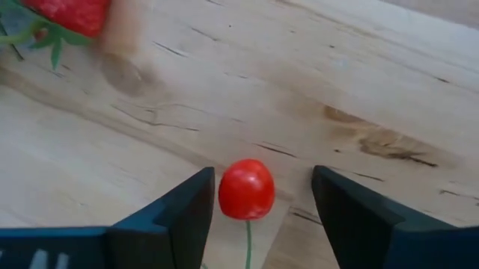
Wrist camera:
> which way in the cam pic up or down so the jaws face the stem @ [20, 37]
Up
> hmm, the stem @ [20, 37]... left of my hand or right?
Left
